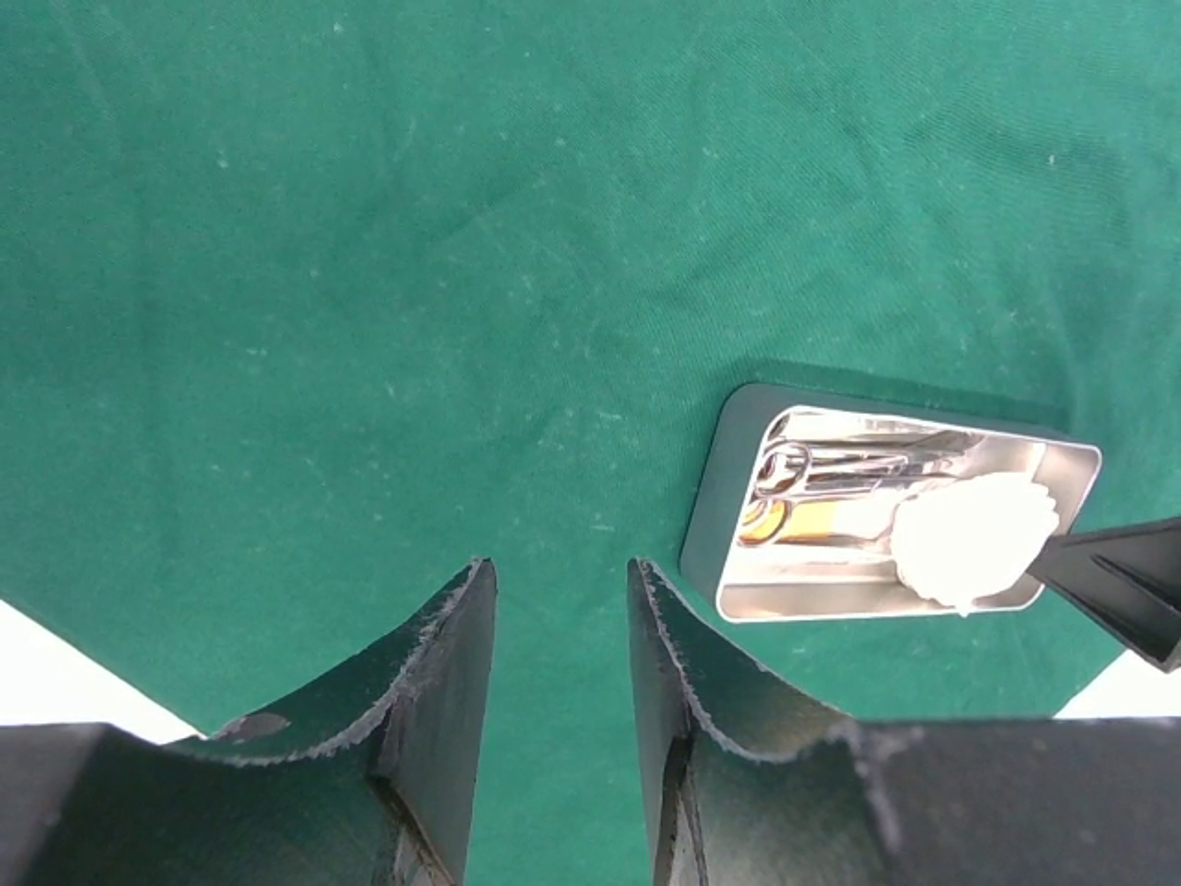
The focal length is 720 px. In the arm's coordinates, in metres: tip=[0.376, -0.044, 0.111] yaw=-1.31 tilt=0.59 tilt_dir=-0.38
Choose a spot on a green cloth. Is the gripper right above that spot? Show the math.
Green cloth: pixel (392, 290)
Going straight down, the gripper lands at: (460, 420)
Gap right in the image: about -0.018 m
Gap up in the image: about 0.043 m
Image right, in the arm's axes = (cos(yaw), sin(yaw)) = (cos(-1.31), sin(-1.31)) = (0.258, -0.966)
Image up, in the arm's axes = (-sin(yaw), cos(yaw)) = (0.966, 0.258)
Move = gap right * image right + gap up * image up = -0.018 * (0.258, -0.966) + 0.043 * (0.966, 0.258) = (0.037, 0.028) m
Goal = tip + move = (0.376, -0.044) + (0.037, 0.028) = (0.413, -0.016) m
Distance to move = sqrt(0.037^2 + 0.028^2) = 0.046 m
Lined up (within 0.02 m)? 0.046 >= 0.02, so no
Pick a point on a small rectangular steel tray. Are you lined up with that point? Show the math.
Small rectangular steel tray: pixel (768, 582)
Going straight down, the gripper lands at: (460, 420)
Gap right in the image: about 0.129 m
Gap up in the image: about -0.090 m
Image right, in the arm's axes = (cos(yaw), sin(yaw)) = (cos(-1.31), sin(-1.31)) = (0.258, -0.966)
Image up, in the arm's axes = (-sin(yaw), cos(yaw)) = (0.966, 0.258)
Move = gap right * image right + gap up * image up = 0.129 * (0.258, -0.966) + (-0.090) * (0.966, 0.258) = (-0.054, -0.148) m
Goal = tip + move = (0.376, -0.044) + (-0.054, -0.148) = (0.322, -0.192) m
Distance to move = sqrt((-0.054)^2 + (-0.148)^2) = 0.158 m
Lined up (within 0.02 m)? 0.158 >= 0.02, so no
